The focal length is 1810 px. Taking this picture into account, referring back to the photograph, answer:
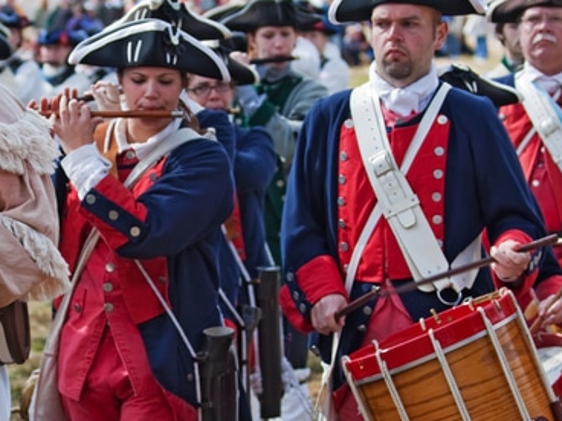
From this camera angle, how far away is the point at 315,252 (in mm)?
5728

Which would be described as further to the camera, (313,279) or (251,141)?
(251,141)

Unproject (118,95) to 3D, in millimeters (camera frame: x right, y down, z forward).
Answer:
(-535, -380, 5936)

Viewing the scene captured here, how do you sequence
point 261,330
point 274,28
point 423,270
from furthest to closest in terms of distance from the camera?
point 274,28 > point 261,330 > point 423,270

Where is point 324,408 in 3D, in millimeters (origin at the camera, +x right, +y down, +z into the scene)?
(137, 623, 5704)

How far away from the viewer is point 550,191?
7.68 meters

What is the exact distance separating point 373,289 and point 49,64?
23.6 ft

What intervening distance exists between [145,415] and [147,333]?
27cm

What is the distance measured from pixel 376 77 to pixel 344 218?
0.46m

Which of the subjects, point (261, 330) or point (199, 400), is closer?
point (199, 400)

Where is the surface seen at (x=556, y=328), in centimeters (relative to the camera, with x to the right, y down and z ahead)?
(97, 42, 646)

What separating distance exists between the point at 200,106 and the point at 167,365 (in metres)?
1.39

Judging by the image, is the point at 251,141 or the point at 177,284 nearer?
the point at 177,284

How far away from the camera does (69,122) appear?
18.3ft

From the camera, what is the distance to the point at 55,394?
19.4 ft

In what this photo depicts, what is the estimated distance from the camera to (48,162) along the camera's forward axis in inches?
201

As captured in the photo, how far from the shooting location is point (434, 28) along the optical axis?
19.0ft

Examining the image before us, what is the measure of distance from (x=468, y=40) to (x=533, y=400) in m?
32.6

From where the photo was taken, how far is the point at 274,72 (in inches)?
364

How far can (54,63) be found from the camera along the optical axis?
40.7 ft

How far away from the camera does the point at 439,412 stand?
512 cm

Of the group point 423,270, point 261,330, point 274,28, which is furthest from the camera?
point 274,28

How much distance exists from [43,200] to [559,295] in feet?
5.52
